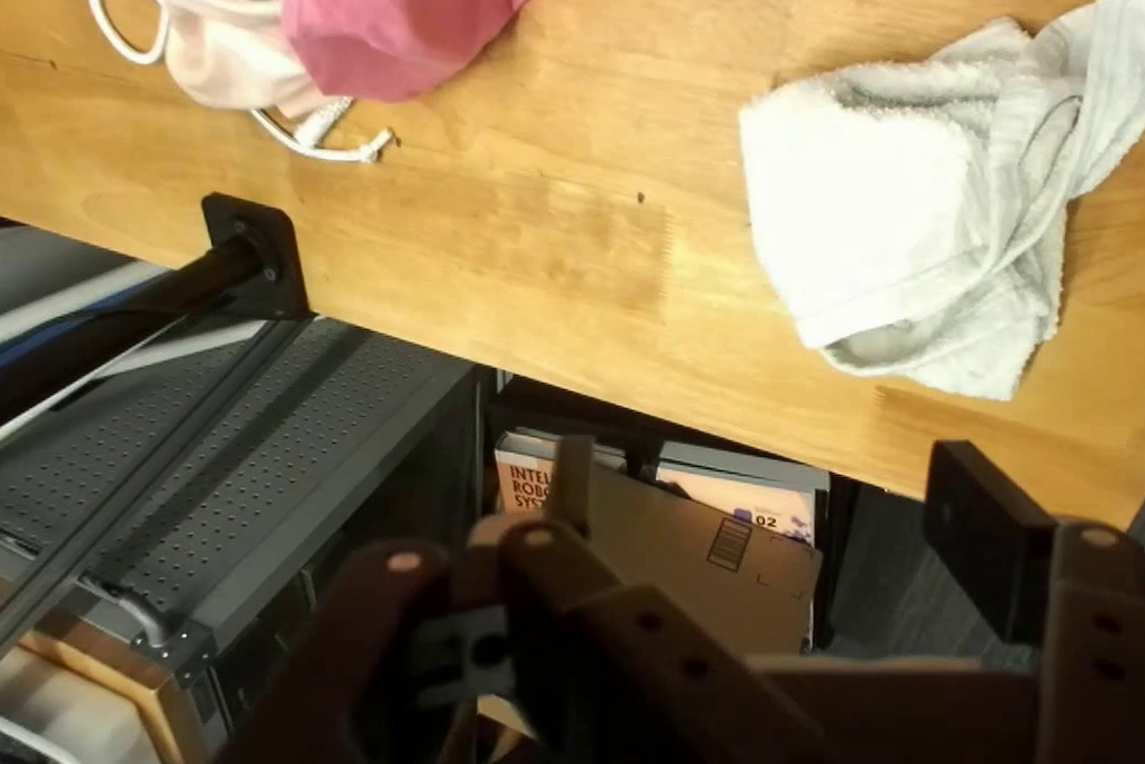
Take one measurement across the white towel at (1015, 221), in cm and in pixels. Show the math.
Physical size: about 13.2 cm
Opposite edges: (951, 45), (1055, 329)
Size in pixels = sqrt((1055 - 951)^2 + (329 - 45)^2) = 302 px
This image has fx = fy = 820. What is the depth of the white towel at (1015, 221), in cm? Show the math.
Distance from the camera = focal length * physical size / size in pixels = 820 * 13.2 / 302 = 35.8 cm
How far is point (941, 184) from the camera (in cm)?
32.9
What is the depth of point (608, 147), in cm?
45.1
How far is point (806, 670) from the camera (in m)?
0.096
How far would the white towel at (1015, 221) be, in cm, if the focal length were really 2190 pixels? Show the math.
Distance from the camera = focal length * physical size / size in pixels = 2190 * 13.2 / 302 = 95.7 cm
